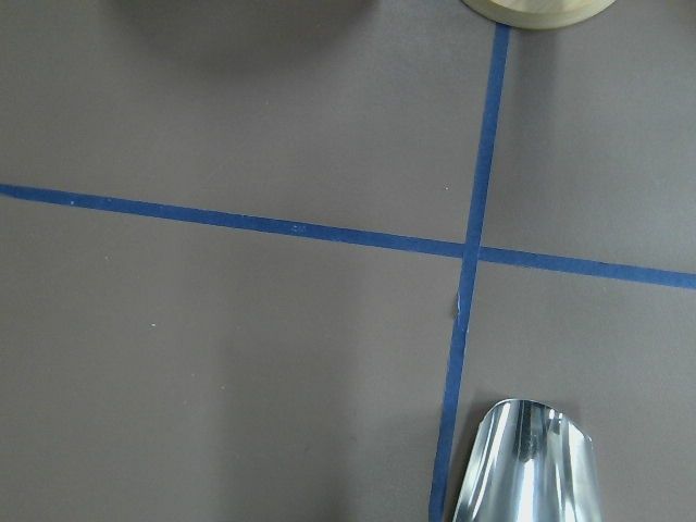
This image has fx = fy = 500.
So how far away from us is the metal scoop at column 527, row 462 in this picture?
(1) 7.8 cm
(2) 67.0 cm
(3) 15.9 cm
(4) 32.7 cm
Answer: 4
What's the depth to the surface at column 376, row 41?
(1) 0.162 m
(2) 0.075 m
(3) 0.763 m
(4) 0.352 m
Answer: 4
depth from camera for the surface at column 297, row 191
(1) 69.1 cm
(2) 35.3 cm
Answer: 2
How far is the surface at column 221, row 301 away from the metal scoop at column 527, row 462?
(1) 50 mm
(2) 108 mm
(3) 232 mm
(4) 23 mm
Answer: 3
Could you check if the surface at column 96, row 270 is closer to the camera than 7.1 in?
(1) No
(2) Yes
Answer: 1
